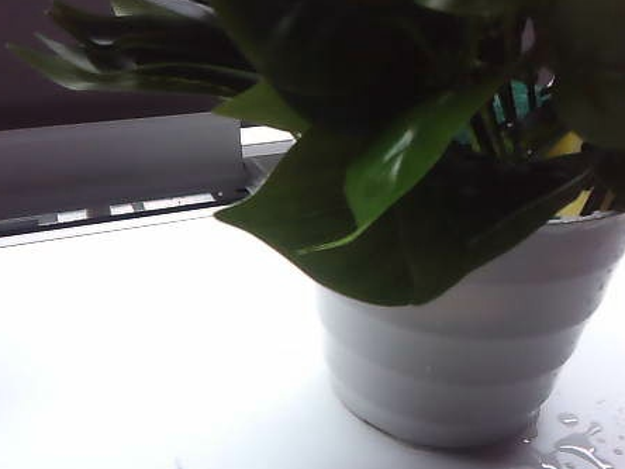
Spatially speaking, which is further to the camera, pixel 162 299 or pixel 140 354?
pixel 162 299

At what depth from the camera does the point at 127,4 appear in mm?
211

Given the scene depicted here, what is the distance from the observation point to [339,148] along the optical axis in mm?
180

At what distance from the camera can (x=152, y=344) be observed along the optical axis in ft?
1.230

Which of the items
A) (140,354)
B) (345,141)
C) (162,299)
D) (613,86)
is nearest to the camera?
(613,86)

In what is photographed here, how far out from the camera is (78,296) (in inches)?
16.47

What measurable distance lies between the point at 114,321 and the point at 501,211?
0.988 ft

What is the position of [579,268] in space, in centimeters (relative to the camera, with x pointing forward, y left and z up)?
(24.6, -10.1, -1.3)

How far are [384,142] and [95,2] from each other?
0.469 meters

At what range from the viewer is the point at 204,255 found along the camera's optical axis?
47.3cm

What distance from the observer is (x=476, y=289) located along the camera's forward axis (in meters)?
0.245

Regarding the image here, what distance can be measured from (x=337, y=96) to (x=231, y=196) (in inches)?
16.38

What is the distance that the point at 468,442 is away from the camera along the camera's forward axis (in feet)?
0.999

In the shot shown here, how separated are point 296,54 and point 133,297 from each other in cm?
29.6

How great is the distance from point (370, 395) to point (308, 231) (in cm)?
14.8

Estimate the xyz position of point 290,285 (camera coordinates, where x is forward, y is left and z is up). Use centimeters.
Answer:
(43.9, 1.5, -3.5)

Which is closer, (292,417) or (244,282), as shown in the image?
(292,417)

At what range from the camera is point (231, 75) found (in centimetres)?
19.7

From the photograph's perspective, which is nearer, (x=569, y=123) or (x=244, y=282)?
(x=569, y=123)

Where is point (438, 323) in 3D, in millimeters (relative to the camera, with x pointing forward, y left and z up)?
(260, -51, -36)

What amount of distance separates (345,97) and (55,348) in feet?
0.906

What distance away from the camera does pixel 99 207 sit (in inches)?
21.75

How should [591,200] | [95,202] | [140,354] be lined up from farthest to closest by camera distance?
[95,202] > [140,354] > [591,200]
